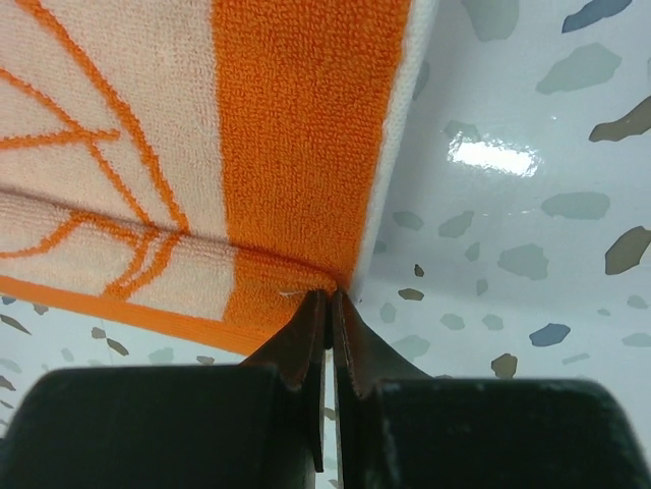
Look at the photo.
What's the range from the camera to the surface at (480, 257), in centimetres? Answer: ~15.1 cm
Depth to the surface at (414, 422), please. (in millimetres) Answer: ~31 mm
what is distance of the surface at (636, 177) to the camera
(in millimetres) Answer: ~125 mm
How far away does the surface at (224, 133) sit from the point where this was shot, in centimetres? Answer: ~12.0 cm
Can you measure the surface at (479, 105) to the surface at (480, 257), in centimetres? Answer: ~5.6 cm
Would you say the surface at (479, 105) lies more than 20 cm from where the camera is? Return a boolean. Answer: False
